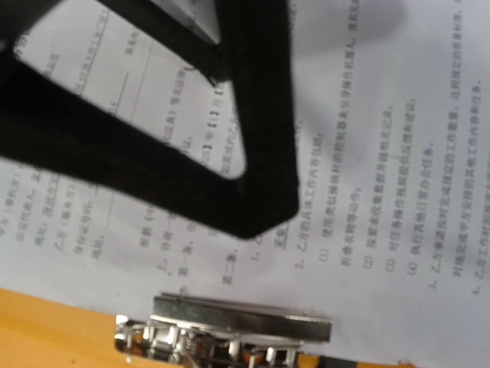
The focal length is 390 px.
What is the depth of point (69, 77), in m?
0.165
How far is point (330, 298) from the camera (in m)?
0.147
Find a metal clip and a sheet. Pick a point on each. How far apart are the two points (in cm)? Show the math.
Metal clip: at (187, 333), depth: about 14.4 cm
Sheet: at (381, 252), depth: about 14.8 cm
Offset across the image: about 8.2 cm
Depth offset = 14.8 - 14.4 = 0.4 cm
Distance = sqrt(offset across the image^2 + depth offset^2) = sqrt(8.2^2 + 0.4^2) = 8.2 cm
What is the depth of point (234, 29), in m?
0.051
